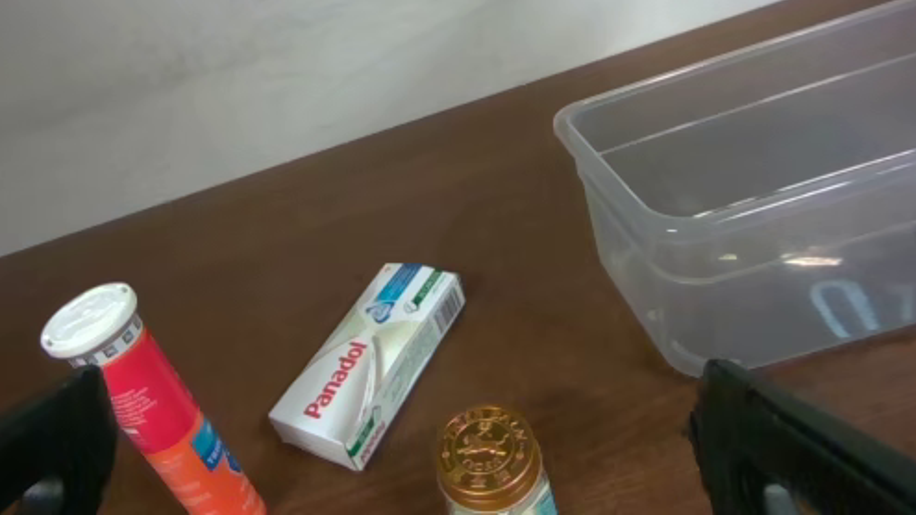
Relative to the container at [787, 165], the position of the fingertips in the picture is lower.
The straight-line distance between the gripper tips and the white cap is 15.2 cm.
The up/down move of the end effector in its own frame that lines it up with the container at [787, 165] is 7.6 cm down.
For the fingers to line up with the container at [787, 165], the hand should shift 22.6 cm right.
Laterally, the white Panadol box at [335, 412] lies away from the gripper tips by 3.5 cm left.
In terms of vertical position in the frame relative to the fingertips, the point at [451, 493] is further down.
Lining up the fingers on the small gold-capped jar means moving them 2.9 cm right and 10.8 cm down.
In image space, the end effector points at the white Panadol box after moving down.
